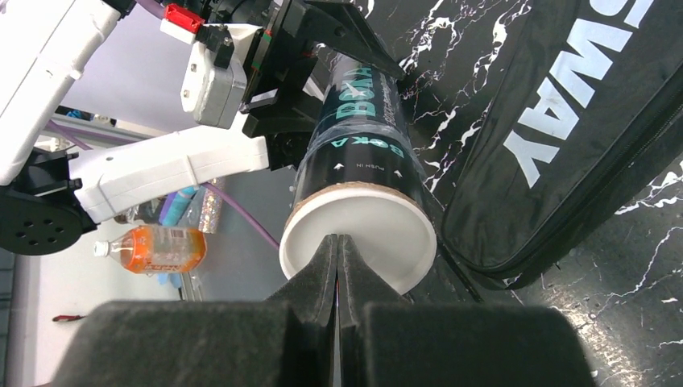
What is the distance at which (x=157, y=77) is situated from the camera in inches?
24.92

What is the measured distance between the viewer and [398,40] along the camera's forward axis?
47.7 cm

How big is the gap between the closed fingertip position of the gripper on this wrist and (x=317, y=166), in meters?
0.036

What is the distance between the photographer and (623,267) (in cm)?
28.2

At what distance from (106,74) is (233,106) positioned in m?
0.510

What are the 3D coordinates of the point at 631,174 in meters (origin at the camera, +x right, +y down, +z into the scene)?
(0.241, -0.019, 0.286)

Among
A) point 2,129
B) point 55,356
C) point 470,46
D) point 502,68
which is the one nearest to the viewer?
point 2,129

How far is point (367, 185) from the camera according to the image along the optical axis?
137 millimetres

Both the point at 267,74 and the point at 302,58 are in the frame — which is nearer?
the point at 267,74

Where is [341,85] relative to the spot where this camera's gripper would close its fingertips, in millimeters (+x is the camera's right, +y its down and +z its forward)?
(2, -102, 109)

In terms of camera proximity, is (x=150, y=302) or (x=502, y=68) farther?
(x=502, y=68)

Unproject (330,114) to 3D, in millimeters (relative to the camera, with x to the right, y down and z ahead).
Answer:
(-7, -50, 212)

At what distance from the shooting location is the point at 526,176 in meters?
0.335

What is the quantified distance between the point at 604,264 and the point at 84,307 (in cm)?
251.2

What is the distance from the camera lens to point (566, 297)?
0.307 m

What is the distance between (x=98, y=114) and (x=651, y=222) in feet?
2.603

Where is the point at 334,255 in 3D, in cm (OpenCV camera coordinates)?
(-0.2, 1.9, 11.5)

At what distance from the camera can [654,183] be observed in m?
0.276

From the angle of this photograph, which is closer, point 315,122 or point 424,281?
point 315,122

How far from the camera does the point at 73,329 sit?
192.7 centimetres

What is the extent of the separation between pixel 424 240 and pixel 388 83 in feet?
0.560

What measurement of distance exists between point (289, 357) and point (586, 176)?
13.41 inches

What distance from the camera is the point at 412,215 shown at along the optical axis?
138 millimetres

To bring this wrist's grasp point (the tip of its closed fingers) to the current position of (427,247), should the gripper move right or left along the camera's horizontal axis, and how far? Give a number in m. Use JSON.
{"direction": "right", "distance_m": 0.037}

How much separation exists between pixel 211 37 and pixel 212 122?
2.09 inches

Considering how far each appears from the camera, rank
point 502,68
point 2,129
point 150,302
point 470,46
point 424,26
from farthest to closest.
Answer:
point 424,26 → point 470,46 → point 502,68 → point 2,129 → point 150,302

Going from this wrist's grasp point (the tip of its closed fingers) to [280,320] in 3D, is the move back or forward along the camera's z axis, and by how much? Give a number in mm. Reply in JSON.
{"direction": "back", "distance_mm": 113}
